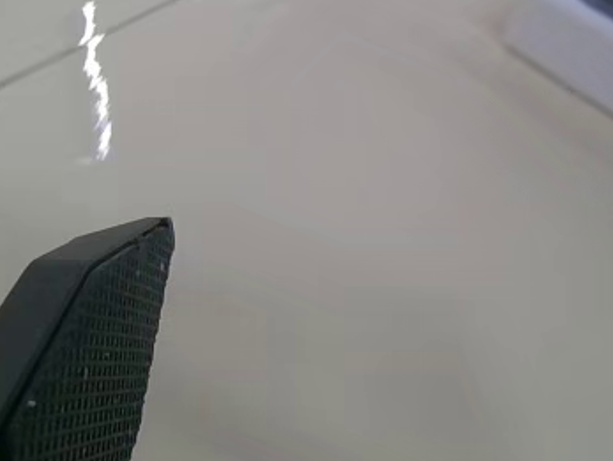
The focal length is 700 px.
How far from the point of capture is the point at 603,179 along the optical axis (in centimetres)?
22.0

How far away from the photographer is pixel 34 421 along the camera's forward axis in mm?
63

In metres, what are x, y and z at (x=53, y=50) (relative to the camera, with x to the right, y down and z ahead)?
(-0.081, -0.058, 0.224)

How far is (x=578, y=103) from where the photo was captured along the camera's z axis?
241 millimetres

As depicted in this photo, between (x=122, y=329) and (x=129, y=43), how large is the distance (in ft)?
0.540

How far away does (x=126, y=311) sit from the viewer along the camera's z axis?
0.087 metres

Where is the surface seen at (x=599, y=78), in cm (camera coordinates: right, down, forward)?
(10.2, -5.3, 23.3)

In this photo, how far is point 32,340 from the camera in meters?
0.067

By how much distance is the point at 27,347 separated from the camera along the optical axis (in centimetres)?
6.6

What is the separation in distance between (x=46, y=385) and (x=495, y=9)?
0.808ft

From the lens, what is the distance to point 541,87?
24.4cm

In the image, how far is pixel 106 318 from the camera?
0.261 ft

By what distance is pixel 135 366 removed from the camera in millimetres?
90

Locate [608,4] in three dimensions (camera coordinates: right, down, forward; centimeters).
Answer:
(10.7, -8.0, 23.5)
